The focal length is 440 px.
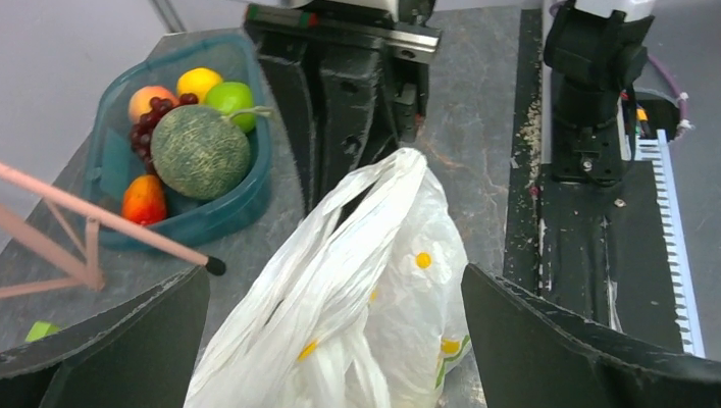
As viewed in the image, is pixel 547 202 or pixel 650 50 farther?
pixel 650 50

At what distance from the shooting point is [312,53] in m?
0.179

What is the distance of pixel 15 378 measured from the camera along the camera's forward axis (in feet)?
0.192

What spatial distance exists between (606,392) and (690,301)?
421 millimetres

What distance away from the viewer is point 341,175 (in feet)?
0.701

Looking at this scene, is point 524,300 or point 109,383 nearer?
point 109,383

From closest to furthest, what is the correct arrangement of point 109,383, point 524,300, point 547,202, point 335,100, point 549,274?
point 109,383 → point 524,300 → point 335,100 → point 549,274 → point 547,202

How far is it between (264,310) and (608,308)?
1.133 ft

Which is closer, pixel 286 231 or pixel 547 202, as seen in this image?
pixel 547 202

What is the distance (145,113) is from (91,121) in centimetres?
24.8

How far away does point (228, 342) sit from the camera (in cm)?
19.8

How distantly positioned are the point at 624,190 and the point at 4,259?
0.818 metres

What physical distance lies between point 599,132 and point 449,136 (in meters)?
0.170

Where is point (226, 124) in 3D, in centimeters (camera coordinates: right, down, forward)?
(-16.4, -9.7, 53.8)

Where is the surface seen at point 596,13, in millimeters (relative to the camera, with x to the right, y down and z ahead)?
(217, -175, 421)

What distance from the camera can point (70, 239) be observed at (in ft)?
2.004

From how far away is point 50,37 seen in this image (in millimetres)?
694

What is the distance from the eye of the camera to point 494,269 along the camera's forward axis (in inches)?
17.95

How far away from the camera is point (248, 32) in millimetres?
180

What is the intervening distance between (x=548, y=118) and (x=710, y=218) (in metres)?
0.199

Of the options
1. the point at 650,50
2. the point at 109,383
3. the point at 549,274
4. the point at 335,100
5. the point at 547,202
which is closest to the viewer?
the point at 109,383

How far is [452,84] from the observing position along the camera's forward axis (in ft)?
2.099

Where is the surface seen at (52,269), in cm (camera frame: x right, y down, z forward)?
(-42.7, 9.1, 58.5)
